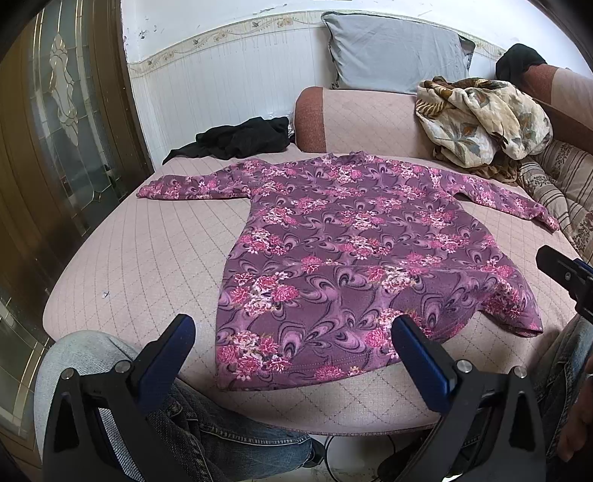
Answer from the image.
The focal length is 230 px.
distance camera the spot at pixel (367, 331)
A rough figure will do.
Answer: Depth: 21 centimetres.
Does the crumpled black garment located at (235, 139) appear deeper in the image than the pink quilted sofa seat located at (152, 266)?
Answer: yes
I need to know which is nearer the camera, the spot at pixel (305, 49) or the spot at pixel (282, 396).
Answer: The spot at pixel (282, 396), by the look of it.
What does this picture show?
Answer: A purple floral garment lies on a pale quilted sofa with other cloths and cushions around it, while a person's jeans-clad legs and black gripper jaws with blue pads appear in the foreground.
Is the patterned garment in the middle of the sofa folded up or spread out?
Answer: It is spread out flat with its sleeves extended.
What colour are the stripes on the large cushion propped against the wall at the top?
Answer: It has no stripes; it's plain grey-blue.
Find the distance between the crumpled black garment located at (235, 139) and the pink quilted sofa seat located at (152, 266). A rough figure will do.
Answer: Around 50 centimetres.
